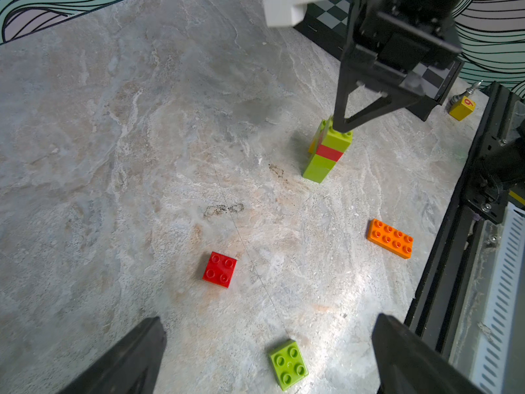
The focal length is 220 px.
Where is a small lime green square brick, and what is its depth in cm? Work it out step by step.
Pixel: (285, 357)
Opposite edges: (274, 370), (303, 359)
Size in the image = √((303 − 274)² + (370 − 359)²) = 31 px
Physical size ≈ 3.3 cm
Distance from the camera = focal length × physical size / size in the image = 220 × 3.3 / 31 = 23.4 cm
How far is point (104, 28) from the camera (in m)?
0.399
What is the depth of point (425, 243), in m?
0.339
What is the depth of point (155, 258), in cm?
26.9
